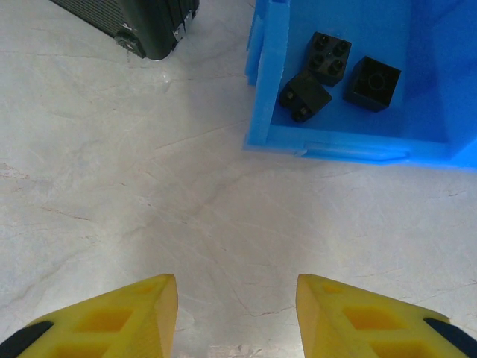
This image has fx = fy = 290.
> To reach the black lego cube seen at (329, 51) from the image centre, should the gripper move towards or away from the image's right edge?
towards
> In the camera view, is neither 'the gripper is left of the black lego cube seen at (329, 51)' nor 'the black lego cube seen at (329, 51) is right of the gripper' false?
yes
